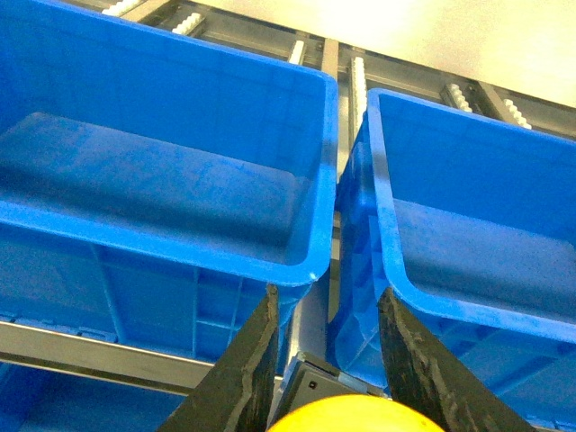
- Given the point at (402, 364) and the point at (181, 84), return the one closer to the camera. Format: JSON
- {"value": "point at (402, 364)"}
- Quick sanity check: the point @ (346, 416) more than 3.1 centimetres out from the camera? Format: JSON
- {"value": true}
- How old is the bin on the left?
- Can't tell its age from a photo.
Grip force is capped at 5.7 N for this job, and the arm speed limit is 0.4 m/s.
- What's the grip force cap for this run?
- The grip force cap is 5.7 N.
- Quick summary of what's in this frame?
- A dark two-fingered gripper with a rounded yellow-orange shape at the bottom edge points at two open, empty-looking blue plastic bins side by side on a metal frame with rollers behind them.
